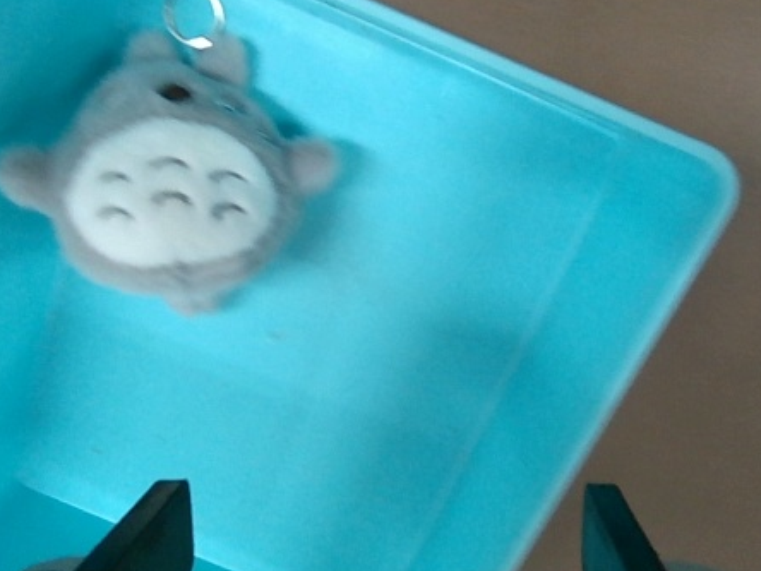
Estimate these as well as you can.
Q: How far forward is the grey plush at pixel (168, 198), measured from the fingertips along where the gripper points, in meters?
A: About 0.078 m.
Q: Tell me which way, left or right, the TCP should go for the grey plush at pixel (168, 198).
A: The grey plush at pixel (168, 198)? left.
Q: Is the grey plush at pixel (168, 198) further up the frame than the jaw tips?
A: Yes.
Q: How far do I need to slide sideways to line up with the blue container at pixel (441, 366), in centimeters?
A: Probably 1.6 cm right.
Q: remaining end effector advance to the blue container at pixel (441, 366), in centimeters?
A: About 16.1 cm along the axis.
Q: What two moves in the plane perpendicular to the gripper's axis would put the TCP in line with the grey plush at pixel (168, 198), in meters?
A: Go 0.082 m left and 0.081 m up.
